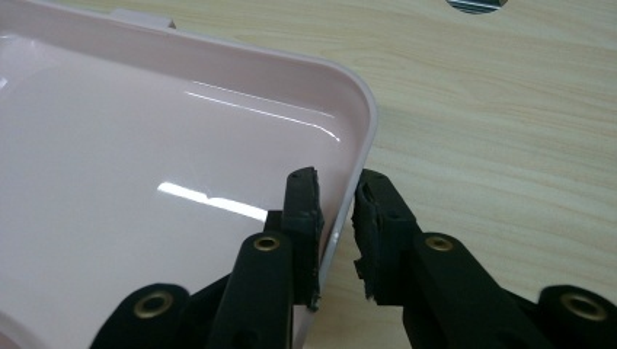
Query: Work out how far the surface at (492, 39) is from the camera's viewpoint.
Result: ~22.6 cm
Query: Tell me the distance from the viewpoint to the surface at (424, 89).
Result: ~21.9 cm
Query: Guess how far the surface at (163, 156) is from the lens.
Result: ~18.0 cm
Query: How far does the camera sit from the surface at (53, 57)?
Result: ~21.0 cm
